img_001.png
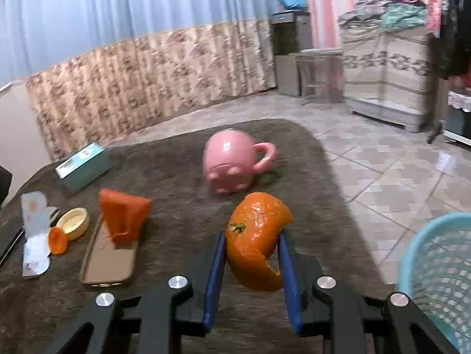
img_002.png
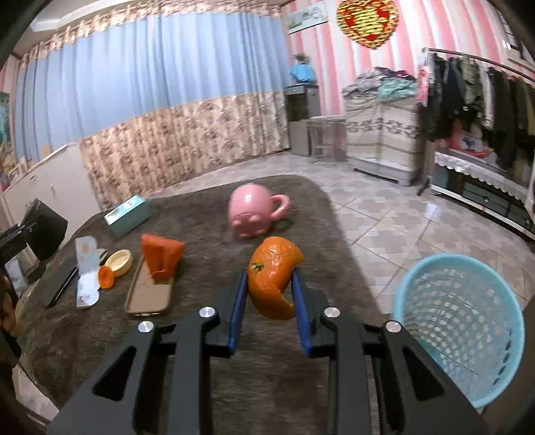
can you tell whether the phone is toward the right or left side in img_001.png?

left

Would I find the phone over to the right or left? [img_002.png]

left

